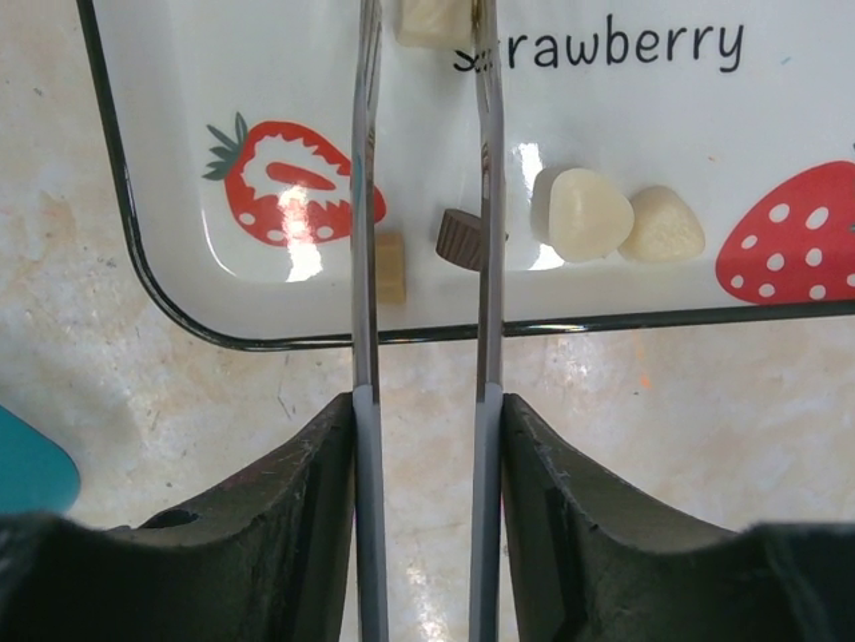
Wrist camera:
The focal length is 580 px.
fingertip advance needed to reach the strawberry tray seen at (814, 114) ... 12.4 centimetres
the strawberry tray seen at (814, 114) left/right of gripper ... right
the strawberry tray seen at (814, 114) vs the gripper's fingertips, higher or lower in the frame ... higher
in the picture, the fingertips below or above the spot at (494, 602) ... above
